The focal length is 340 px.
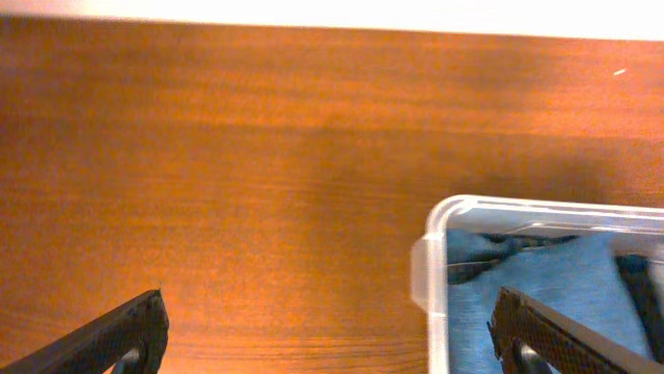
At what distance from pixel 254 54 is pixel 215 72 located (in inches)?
2.21

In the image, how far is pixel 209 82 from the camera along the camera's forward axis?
431 mm

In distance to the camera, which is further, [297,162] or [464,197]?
[297,162]

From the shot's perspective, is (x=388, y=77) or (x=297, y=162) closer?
(x=297, y=162)

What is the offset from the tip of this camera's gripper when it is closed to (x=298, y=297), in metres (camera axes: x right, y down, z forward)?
(-0.037, 0.085, 0.271)

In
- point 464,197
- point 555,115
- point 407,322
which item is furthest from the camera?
point 555,115

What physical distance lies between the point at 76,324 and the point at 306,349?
248 millimetres

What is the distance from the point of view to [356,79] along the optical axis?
43.3 centimetres

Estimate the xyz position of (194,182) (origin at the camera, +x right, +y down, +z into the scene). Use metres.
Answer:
(-0.164, -0.007, 0.398)

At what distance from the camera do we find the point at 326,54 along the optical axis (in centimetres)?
44.2

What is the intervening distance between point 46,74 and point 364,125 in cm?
41.7

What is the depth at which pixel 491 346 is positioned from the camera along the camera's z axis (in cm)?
23.0

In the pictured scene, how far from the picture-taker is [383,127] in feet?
1.368

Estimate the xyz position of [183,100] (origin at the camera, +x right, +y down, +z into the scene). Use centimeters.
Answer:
(-19.0, -11.1, 42.4)

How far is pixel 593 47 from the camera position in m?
0.448

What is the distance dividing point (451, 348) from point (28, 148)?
51.2cm

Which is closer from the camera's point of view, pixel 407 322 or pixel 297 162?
pixel 407 322

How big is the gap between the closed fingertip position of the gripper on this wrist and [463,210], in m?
0.192

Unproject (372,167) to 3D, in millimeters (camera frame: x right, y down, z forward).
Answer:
(48, -24, 404)

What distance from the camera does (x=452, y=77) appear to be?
0.435m

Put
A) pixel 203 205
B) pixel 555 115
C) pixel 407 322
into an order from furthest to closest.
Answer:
pixel 555 115, pixel 203 205, pixel 407 322

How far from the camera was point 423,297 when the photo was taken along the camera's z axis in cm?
35.4

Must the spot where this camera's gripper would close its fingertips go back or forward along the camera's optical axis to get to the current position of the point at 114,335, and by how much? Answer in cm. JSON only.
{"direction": "back", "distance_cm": 2.2}

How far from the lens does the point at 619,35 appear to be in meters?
0.449

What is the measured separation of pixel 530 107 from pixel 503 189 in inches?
4.65

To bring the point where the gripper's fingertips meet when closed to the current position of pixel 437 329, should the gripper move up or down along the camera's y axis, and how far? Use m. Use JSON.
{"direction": "down", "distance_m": 0.066}

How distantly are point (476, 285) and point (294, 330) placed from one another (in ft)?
0.669
